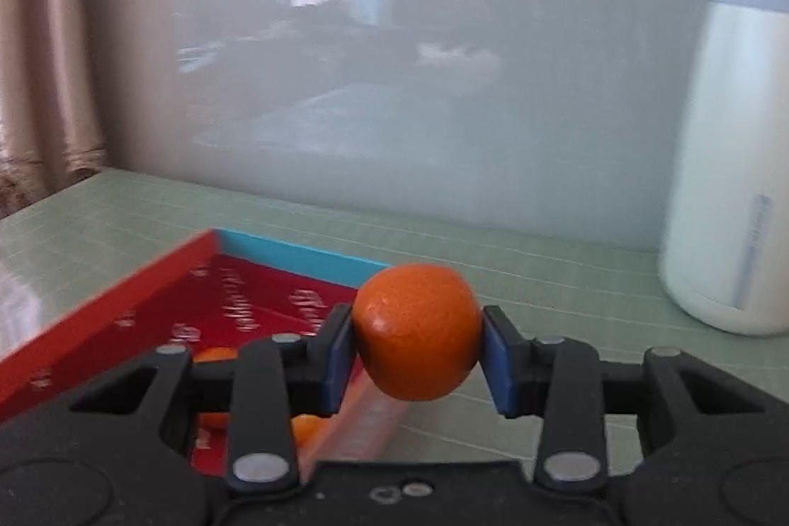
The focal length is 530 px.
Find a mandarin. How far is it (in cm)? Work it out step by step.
Location: (416, 316)
Endpoints: (404, 264), (435, 398)
Apparent size = sqrt((435 - 404)**2 + (398 - 264)**2) = 138 px
Physical size ~ 3.2 cm
Distance from the camera = focal length * physical size / apparent size = 530 * 3.2 / 138 = 12.3 cm
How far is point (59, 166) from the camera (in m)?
0.649
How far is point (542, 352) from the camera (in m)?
0.095
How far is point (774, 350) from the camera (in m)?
0.279
